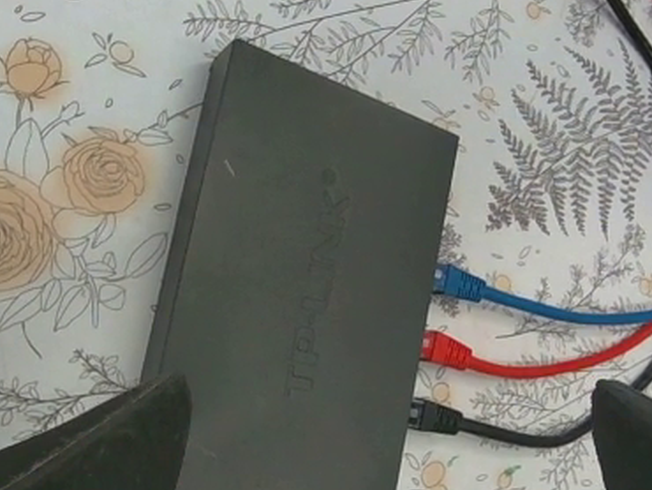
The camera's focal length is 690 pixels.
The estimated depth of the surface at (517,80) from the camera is 13.3 in.
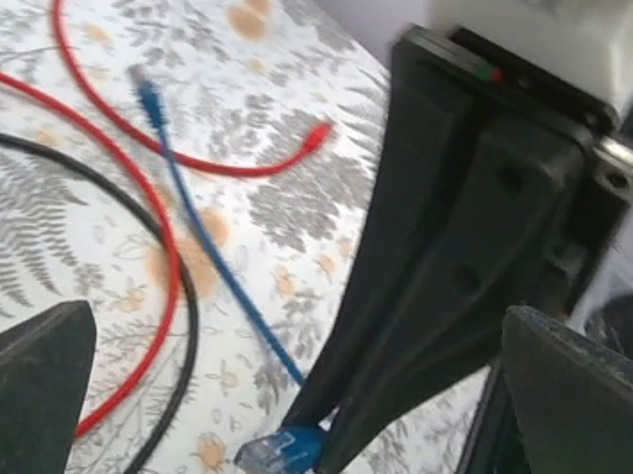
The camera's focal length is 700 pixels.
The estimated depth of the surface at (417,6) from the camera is 28.3 in.
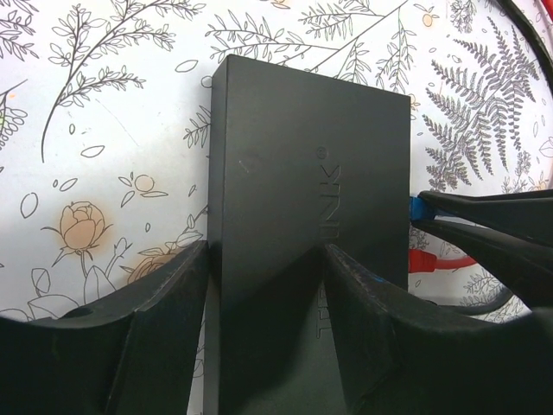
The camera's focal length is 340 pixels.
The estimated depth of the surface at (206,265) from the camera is 5.5 in.
